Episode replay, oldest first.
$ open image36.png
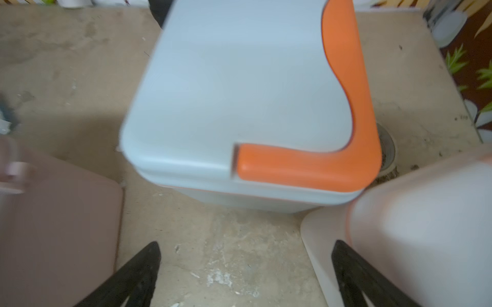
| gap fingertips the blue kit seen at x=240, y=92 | 85 millimetres |
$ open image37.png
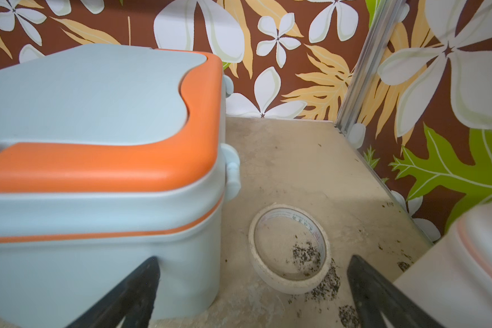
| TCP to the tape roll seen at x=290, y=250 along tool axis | 87 millimetres |
